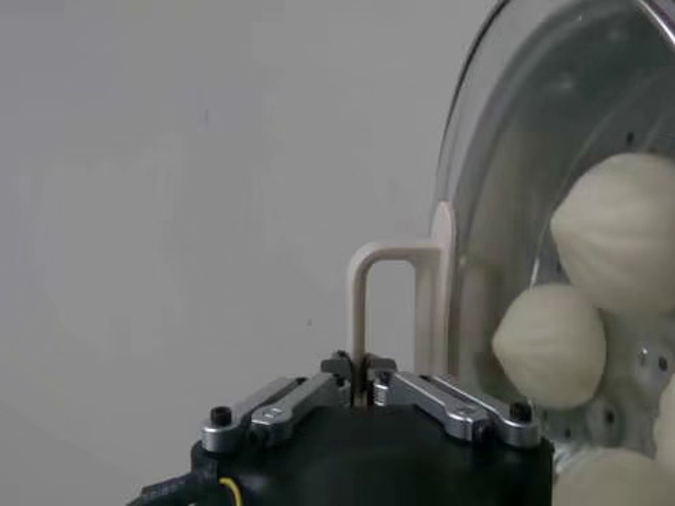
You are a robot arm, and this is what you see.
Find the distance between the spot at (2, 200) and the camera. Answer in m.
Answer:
I'd say 0.523 metres.
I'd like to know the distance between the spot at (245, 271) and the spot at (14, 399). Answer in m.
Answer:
approx 0.319 metres
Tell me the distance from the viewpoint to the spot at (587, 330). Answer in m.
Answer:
About 0.254 metres.
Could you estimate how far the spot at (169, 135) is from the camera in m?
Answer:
Roughly 0.521 metres.
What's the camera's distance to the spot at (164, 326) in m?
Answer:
0.527 metres from the camera.
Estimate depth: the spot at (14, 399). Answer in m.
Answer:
It's 0.529 metres away.
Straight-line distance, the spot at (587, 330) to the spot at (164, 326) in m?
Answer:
About 0.442 metres.
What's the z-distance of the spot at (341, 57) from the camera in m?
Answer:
Maybe 0.519 metres.
